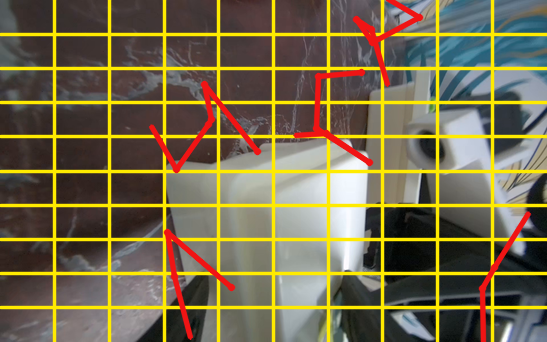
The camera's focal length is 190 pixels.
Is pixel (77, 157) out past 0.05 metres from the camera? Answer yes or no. Yes.
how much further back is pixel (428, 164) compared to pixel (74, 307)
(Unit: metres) Roughly 0.034 metres.
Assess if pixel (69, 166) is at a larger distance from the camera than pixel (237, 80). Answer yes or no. No.
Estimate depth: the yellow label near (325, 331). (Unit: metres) Roughly 0.086 metres.
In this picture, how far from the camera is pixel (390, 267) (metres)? Roughly 0.171 metres.
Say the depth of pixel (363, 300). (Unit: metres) Roughly 0.073 metres.
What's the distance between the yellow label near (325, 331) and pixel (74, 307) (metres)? Roughly 0.119 metres.
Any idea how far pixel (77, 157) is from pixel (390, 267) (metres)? Roughly 0.229 metres.
